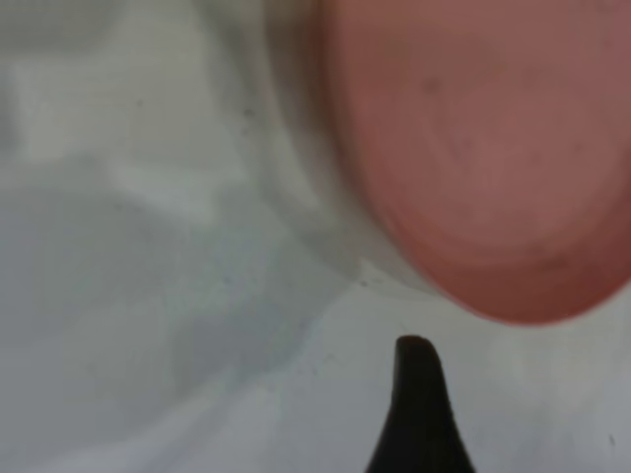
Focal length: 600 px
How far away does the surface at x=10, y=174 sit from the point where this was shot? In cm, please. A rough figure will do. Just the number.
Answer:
17
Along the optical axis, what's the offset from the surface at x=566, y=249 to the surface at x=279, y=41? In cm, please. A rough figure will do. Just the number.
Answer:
-8
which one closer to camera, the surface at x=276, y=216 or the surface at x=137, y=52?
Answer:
surface at x=137, y=52
